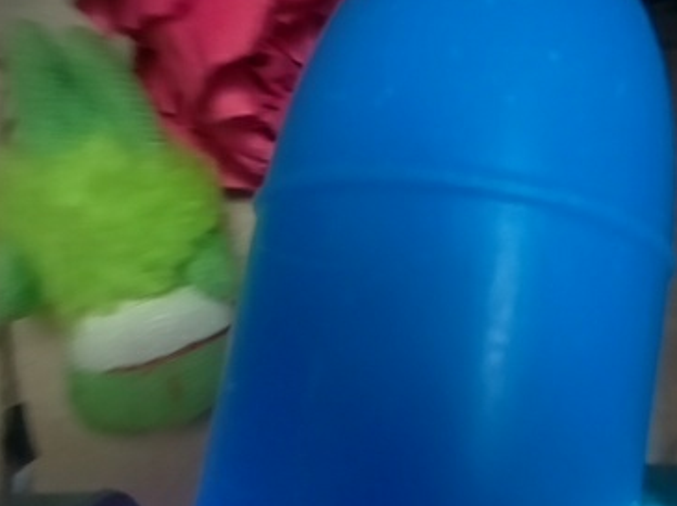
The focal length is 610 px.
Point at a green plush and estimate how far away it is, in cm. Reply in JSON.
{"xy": [106, 258], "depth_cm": 10.6}
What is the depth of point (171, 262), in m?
0.11
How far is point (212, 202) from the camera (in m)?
0.12
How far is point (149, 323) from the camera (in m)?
0.11
